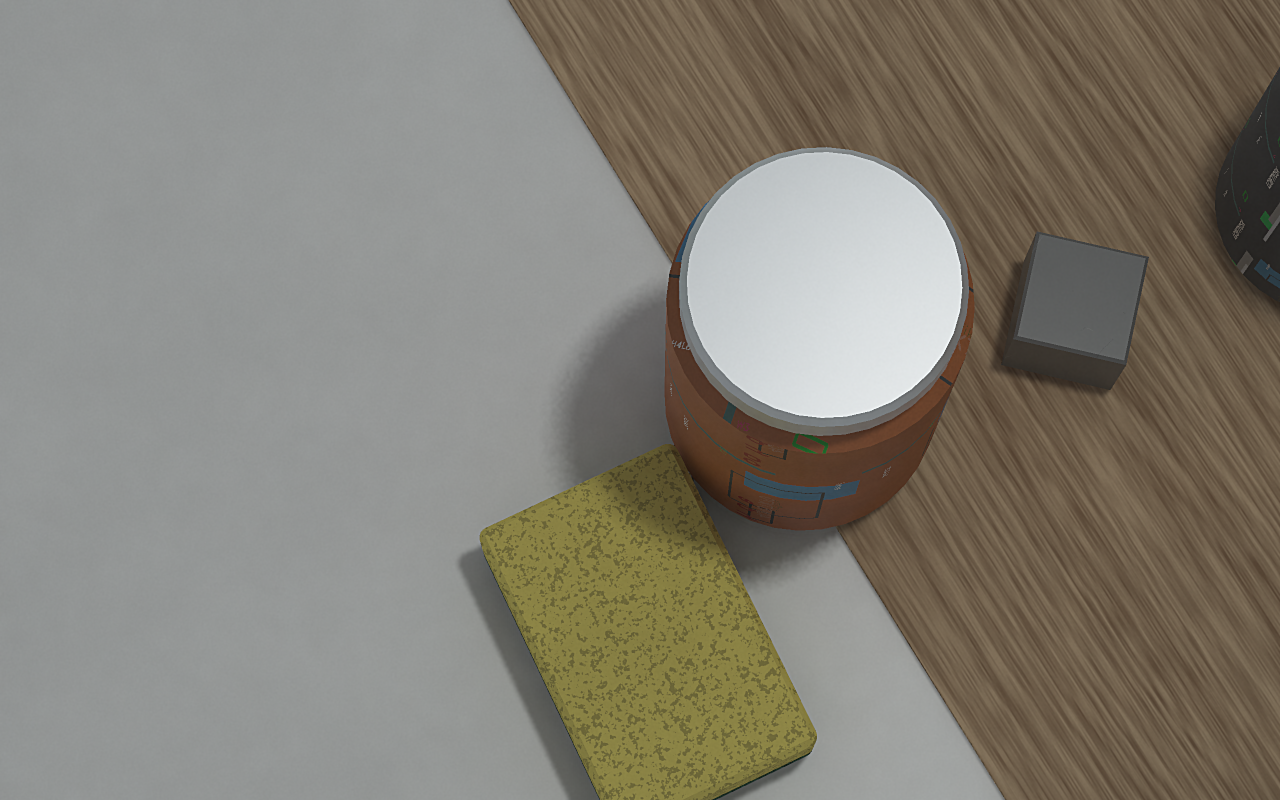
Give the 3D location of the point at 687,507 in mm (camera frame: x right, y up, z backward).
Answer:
(14, -32, -918)

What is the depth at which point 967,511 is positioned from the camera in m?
0.94

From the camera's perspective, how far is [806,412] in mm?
809

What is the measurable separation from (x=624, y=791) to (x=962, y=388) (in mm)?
166

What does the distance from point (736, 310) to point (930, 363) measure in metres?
0.05

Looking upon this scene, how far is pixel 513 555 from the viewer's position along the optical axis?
0.92 meters

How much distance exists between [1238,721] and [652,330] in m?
0.21

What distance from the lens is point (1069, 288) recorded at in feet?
3.03

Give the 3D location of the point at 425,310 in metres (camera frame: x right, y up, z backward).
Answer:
(-0.067, 0.028, -0.961)

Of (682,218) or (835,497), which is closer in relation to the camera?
(835,497)

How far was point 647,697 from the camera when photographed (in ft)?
2.97

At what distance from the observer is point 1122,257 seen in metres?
0.93

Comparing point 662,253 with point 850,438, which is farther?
point 662,253

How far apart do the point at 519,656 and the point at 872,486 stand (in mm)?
125

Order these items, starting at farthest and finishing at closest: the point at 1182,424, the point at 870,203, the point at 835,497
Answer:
the point at 1182,424
the point at 835,497
the point at 870,203

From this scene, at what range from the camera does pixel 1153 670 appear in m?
0.93

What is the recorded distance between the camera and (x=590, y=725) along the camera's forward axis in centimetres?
90.3
